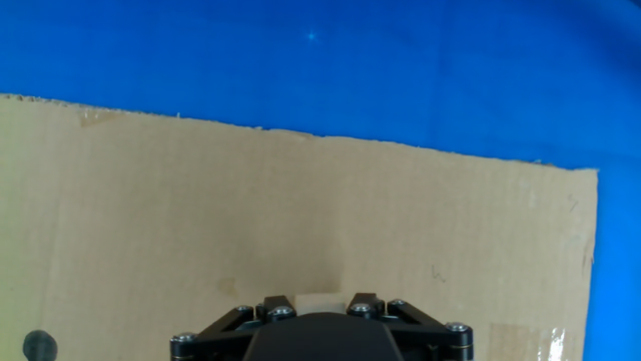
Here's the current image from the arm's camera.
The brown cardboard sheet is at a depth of 294 millimetres.
